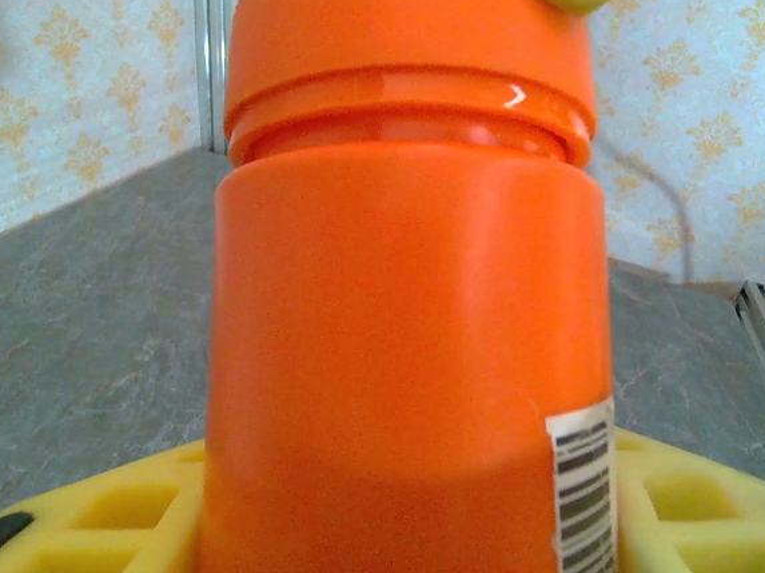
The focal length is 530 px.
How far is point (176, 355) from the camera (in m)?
0.392
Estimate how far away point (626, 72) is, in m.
0.578
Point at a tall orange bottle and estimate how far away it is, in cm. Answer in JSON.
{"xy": [411, 315], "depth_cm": 4.9}
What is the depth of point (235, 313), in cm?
5.6
